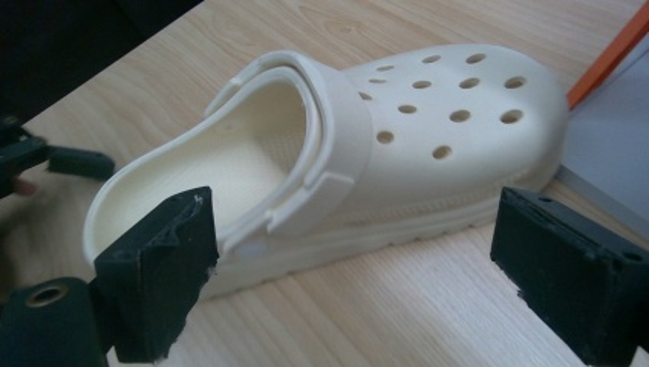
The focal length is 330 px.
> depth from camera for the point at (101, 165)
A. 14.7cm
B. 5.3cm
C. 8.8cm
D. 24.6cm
D
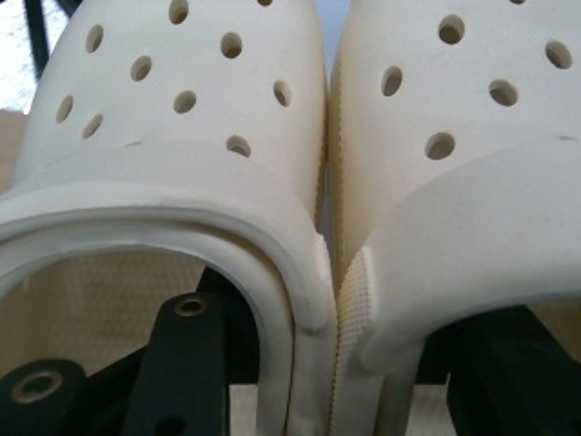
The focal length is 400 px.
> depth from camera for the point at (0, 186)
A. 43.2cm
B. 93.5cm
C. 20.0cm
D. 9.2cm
A
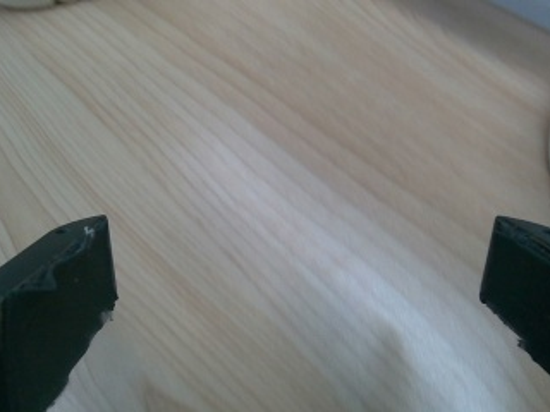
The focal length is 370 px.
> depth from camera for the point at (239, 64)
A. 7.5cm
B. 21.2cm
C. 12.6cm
B
